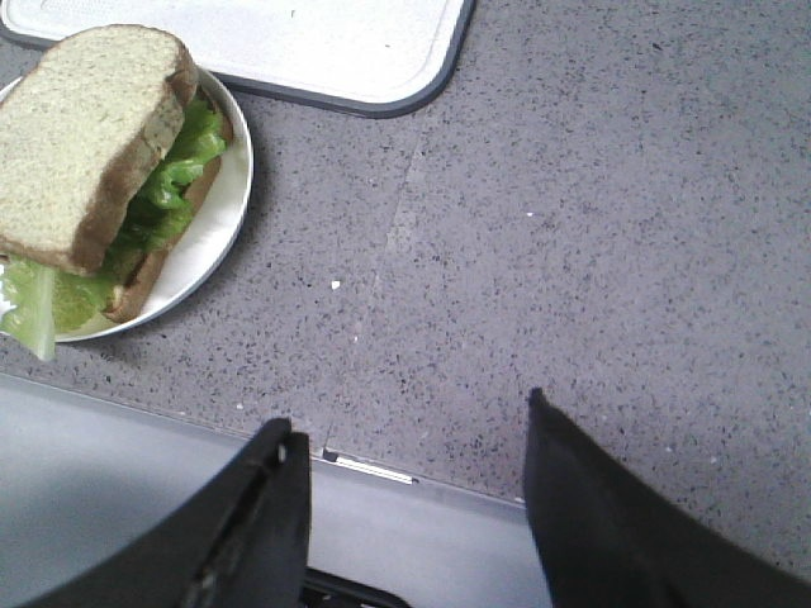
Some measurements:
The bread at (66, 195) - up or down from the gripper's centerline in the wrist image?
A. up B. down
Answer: A. up
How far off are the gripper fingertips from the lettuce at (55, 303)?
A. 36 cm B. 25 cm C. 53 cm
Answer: B. 25 cm
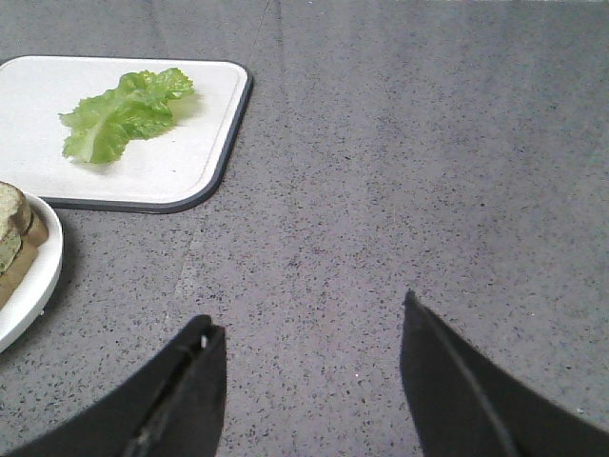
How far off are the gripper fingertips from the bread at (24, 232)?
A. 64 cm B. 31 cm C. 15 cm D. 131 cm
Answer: B. 31 cm
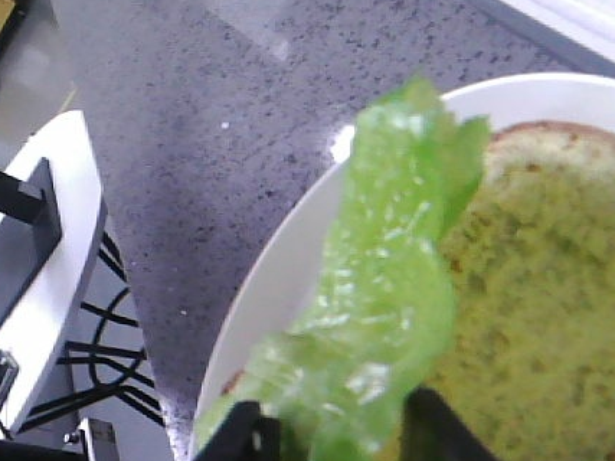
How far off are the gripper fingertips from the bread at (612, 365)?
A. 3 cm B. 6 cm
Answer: B. 6 cm
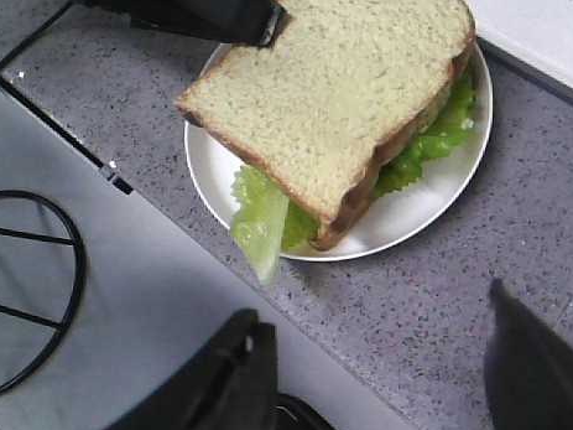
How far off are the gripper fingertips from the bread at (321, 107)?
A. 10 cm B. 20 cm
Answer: B. 20 cm
